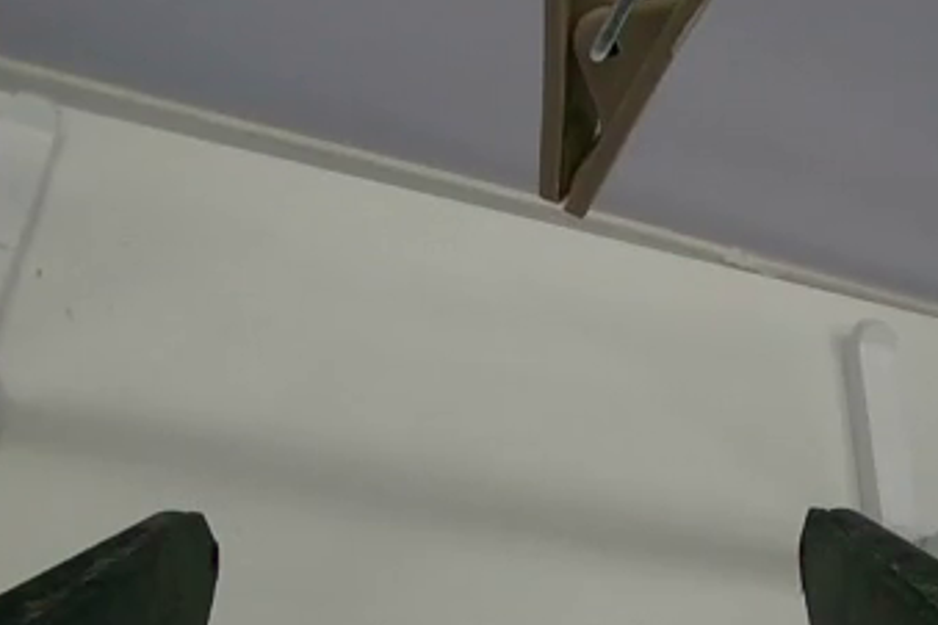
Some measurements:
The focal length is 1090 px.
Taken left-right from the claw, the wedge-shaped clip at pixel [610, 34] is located 0.7 inches to the right.
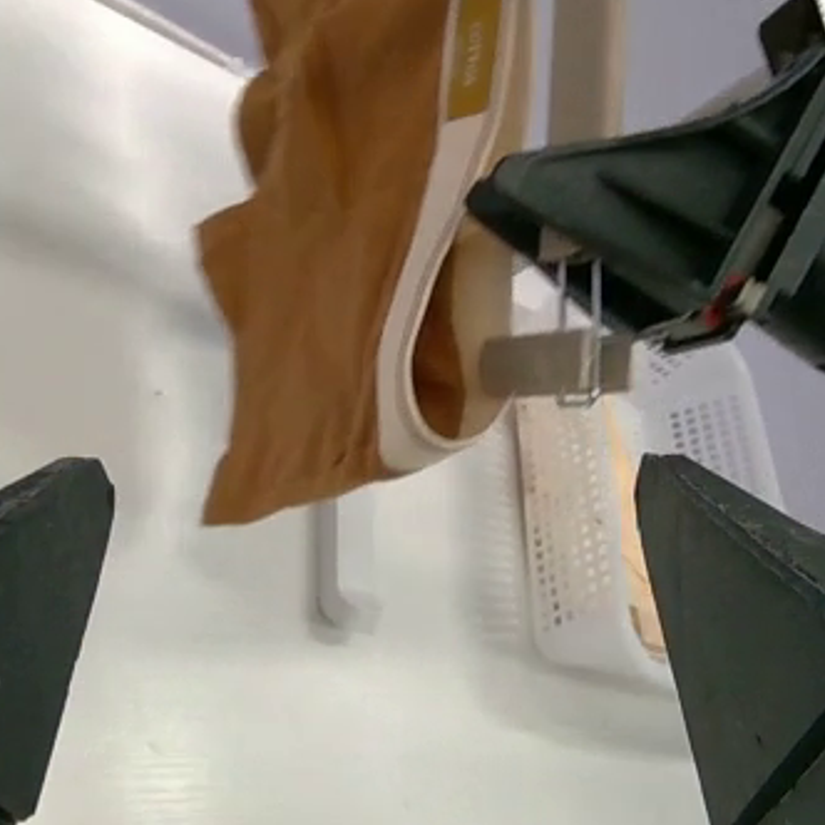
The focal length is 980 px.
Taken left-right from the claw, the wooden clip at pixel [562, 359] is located 2.3 inches to the right.
